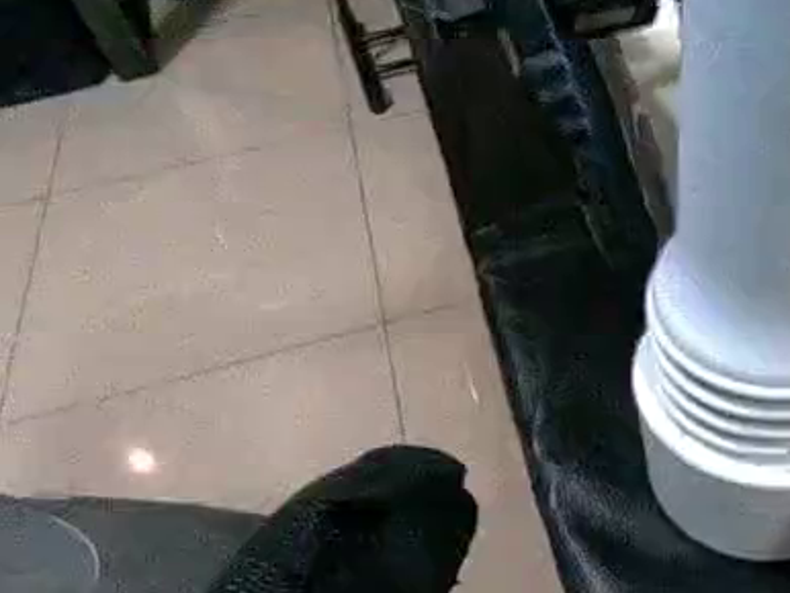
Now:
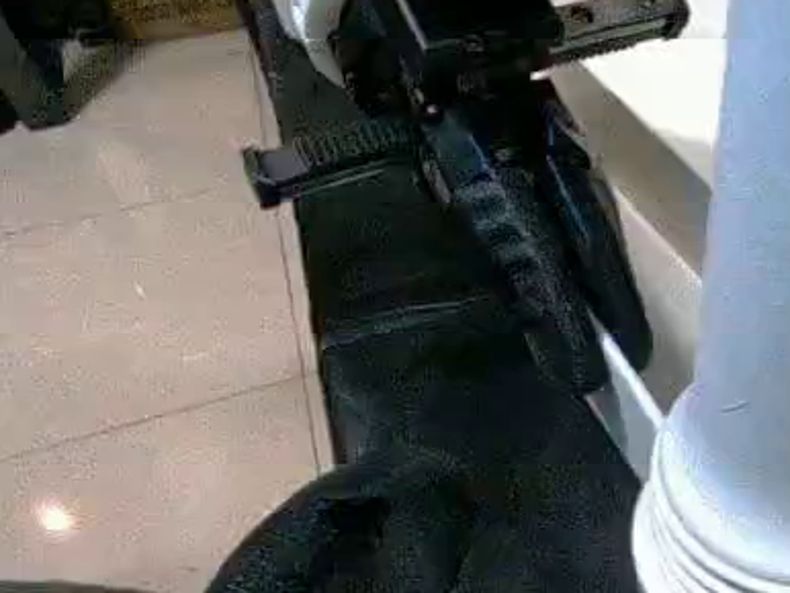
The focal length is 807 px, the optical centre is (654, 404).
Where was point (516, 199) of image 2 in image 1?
moved
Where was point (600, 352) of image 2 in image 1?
moved
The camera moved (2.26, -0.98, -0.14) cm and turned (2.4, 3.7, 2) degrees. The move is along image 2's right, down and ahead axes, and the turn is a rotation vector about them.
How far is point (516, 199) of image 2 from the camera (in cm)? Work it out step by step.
In image 1: it moved, so can't triangulate
Estimated depth ≈ 20.3 cm
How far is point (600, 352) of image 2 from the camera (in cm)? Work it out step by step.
In image 1: it moved, so can't triangulate
Estimated depth ≈ 20.3 cm
